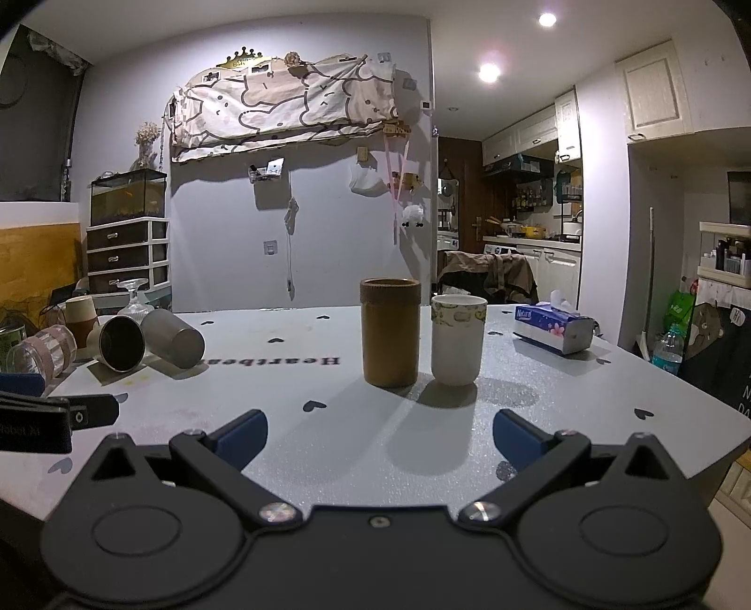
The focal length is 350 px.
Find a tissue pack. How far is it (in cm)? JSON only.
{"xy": [554, 326], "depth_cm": 48.4}
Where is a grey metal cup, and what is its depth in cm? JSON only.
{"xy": [174, 336], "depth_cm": 40.5}
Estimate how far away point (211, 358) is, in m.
0.477
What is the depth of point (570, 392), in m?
0.362
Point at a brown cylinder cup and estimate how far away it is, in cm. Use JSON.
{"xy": [390, 331], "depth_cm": 38.1}
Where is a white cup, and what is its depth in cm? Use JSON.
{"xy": [458, 338], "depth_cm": 37.0}
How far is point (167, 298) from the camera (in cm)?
126.2
